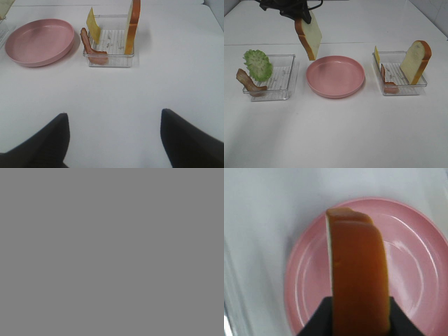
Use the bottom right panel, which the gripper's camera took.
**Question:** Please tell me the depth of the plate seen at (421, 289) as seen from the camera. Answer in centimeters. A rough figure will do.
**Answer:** 35 cm

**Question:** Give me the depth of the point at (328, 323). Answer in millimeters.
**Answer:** 98 mm

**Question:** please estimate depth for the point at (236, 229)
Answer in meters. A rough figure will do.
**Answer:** 0.32 m

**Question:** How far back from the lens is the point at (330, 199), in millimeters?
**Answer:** 350 mm

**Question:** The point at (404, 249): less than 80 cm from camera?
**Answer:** yep

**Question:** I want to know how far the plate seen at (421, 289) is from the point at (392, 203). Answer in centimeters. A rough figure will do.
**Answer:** 11 cm

